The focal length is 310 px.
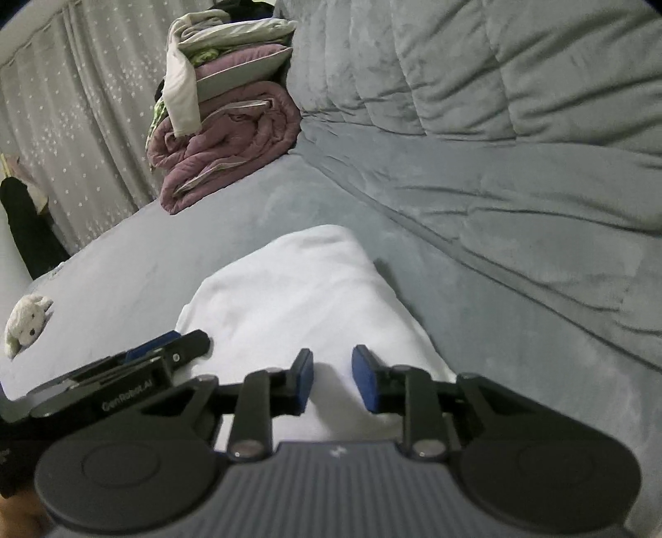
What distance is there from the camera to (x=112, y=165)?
2004 millimetres

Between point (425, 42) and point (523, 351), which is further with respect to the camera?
point (425, 42)

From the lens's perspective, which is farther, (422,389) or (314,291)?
(314,291)

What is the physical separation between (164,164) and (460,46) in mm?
978

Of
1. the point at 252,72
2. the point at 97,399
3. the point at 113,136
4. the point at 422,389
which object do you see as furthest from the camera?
the point at 113,136

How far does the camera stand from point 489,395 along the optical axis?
7.6cm

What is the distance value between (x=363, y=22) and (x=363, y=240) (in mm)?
312

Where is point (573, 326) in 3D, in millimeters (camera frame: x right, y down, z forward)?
(147, 27, 148)

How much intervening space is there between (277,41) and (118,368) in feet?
3.510

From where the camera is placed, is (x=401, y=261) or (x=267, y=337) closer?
(x=267, y=337)

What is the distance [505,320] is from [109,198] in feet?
9.994

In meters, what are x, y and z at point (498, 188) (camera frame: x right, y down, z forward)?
(0.119, -0.070, 0.197)

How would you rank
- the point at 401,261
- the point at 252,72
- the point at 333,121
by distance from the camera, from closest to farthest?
1. the point at 401,261
2. the point at 333,121
3. the point at 252,72

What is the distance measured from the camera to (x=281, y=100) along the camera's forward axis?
84.6 cm

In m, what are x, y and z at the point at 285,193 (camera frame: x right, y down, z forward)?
(-0.099, -0.166, 0.545)

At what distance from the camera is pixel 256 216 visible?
0.531 m

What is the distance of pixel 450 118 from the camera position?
253 mm

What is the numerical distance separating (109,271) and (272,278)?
28.99 inches

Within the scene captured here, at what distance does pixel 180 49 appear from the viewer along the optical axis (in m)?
0.657

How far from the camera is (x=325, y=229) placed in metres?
0.258

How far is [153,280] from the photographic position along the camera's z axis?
1.564ft

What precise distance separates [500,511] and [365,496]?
23 mm

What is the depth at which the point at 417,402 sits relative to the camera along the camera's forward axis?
0.246 feet
